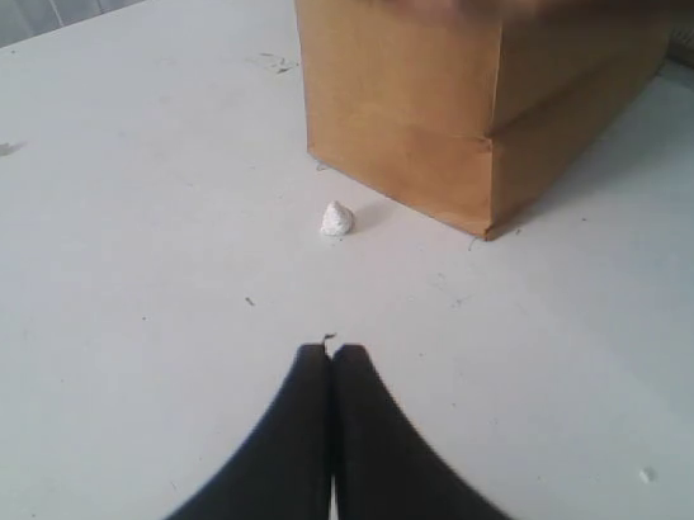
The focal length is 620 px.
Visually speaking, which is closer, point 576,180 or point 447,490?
point 447,490

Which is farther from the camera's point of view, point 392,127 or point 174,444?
point 392,127

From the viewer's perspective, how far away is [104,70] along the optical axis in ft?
1.825

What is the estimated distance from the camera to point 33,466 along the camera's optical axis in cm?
27.6

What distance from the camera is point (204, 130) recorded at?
45.8 cm

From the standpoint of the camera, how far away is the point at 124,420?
11.30 inches

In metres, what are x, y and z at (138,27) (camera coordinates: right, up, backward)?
(-0.212, 0.238, -0.622)

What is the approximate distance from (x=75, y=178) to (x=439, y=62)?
28.0 cm

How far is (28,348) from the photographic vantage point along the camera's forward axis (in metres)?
0.326

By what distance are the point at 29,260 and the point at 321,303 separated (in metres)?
0.189

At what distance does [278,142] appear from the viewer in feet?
1.417

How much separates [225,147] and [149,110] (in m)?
0.097

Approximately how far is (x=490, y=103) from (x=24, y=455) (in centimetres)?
26.1

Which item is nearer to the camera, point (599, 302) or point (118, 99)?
point (599, 302)

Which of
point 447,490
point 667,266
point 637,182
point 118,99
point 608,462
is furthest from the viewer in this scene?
point 118,99

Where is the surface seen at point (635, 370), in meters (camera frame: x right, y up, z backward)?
(0.121, -0.046, -0.273)

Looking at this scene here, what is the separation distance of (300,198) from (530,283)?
0.148 meters

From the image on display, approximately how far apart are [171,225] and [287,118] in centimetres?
12.7

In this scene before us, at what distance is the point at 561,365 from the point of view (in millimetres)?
279

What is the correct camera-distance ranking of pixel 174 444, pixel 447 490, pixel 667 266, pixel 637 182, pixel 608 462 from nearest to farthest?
1. pixel 447 490
2. pixel 608 462
3. pixel 174 444
4. pixel 667 266
5. pixel 637 182

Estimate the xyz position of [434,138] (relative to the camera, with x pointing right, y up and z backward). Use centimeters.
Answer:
(4.5, 6.2, -31.7)

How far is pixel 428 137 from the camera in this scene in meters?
0.320

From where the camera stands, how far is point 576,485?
243 mm
